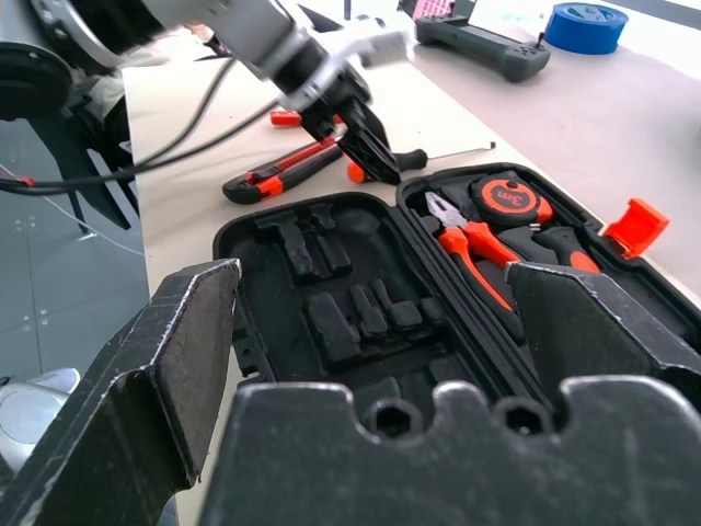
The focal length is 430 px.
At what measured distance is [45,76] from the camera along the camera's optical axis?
27.4 cm

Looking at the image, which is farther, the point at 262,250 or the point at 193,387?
the point at 262,250

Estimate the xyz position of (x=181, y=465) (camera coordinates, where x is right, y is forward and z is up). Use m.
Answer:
(-0.025, 0.066, -0.031)

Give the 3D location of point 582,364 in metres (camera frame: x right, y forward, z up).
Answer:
(0.039, 0.072, -0.017)

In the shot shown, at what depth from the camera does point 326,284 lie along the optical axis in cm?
31.3

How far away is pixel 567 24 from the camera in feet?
2.138

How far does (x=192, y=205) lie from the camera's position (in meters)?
0.390

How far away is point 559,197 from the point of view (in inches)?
14.01

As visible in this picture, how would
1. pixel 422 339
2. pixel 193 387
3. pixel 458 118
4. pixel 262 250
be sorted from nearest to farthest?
pixel 193 387, pixel 422 339, pixel 262 250, pixel 458 118

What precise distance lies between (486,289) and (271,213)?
0.170m

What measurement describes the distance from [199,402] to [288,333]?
21.5 centimetres

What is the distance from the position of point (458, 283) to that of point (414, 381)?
75 mm

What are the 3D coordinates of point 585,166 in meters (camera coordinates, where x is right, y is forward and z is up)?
(0.242, 0.438, 0.096)

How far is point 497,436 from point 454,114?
0.521 metres

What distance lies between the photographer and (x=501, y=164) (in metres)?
0.387

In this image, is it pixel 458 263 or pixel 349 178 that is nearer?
pixel 458 263

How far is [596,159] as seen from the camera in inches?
17.59

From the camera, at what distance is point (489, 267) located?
31.1 centimetres

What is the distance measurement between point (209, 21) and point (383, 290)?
210 millimetres

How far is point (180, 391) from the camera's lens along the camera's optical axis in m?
0.064

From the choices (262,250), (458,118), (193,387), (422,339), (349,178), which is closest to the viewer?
(193,387)

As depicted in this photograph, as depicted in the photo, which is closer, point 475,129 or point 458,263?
point 458,263

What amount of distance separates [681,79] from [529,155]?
1.105ft
